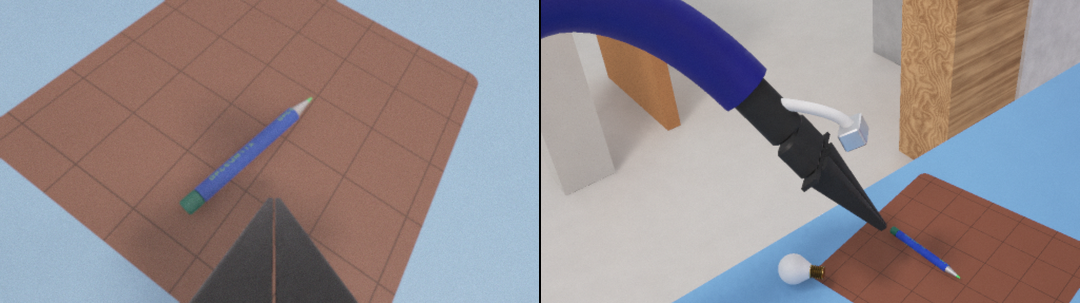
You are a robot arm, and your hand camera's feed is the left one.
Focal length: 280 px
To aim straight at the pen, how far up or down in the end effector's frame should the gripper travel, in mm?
5 up
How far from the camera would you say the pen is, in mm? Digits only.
175
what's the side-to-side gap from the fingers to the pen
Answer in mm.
20 left
